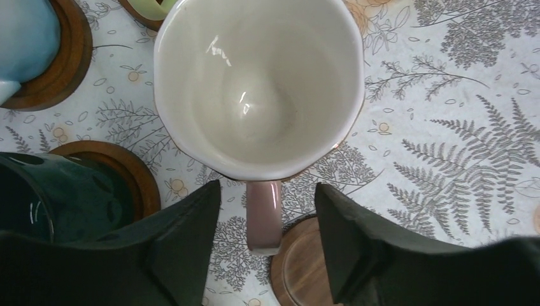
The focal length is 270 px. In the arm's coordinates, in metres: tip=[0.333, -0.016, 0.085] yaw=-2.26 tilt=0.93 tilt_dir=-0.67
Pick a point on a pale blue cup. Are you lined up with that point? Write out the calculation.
Pale blue cup: pixel (21, 35)
Going straight down, the gripper lands at: (267, 190)
Offset right in the picture ≈ -0.166 m
Offset up in the picture ≈ 0.101 m
Picture right, in the arm's axes = (cos(yaw), sin(yaw)) = (cos(-2.26), sin(-2.26)) = (-0.636, -0.772)
Picture up, in the arm's axes = (-sin(yaw), cos(yaw)) = (0.772, -0.636)
Move = offset right × picture right + offset up × picture up = -0.166 × (-0.636, -0.772) + 0.101 × (0.772, -0.636) = (0.184, 0.064) m
Target = tip + move = (0.333, -0.016) + (0.184, 0.064) = (0.517, 0.048) m
Distance to move = √(0.184² + 0.064²) = 0.195 m
Lined up (within 0.02 m)? 0.195 ≥ 0.02, so no
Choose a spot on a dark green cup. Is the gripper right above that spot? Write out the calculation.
Dark green cup: pixel (38, 197)
Going straight down, the gripper lands at: (267, 190)
Offset right in the picture ≈ -0.110 m
Offset up in the picture ≈ -0.003 m
Picture right, in the arm's axes = (cos(yaw), sin(yaw)) = (cos(-2.26), sin(-2.26)) = (-0.636, -0.772)
Picture up, in the arm's axes = (-sin(yaw), cos(yaw)) = (0.772, -0.636)
Move = offset right × picture right + offset up × picture up = -0.110 × (-0.636, -0.772) + (-0.003) × (0.772, -0.636) = (0.068, 0.087) m
Target = tip + move = (0.333, -0.016) + (0.068, 0.087) = (0.401, 0.071) m
Distance to move = √(0.068² + 0.087²) = 0.110 m
Lined up (within 0.02 m)? 0.110 ≥ 0.02, so no
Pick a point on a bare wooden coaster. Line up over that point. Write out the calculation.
Bare wooden coaster: pixel (299, 268)
Going straight down, the gripper lands at: (267, 190)
Offset right in the picture ≈ 0.023 m
Offset up in the picture ≈ -0.067 m
Picture right, in the arm's axes = (cos(yaw), sin(yaw)) = (cos(-2.26), sin(-2.26)) = (-0.636, -0.772)
Picture up, in the arm's axes = (-sin(yaw), cos(yaw)) = (0.772, -0.636)
Move = offset right × picture right + offset up × picture up = 0.023 × (-0.636, -0.772) + (-0.067) × (0.772, -0.636) = (-0.066, 0.025) m
Target = tip + move = (0.333, -0.016) + (-0.066, 0.025) = (0.267, 0.009) m
Distance to move = √((-0.066)² + 0.025²) = 0.071 m
Lined up before the move (within 0.02 m)? 0.071 ≥ 0.02, so no
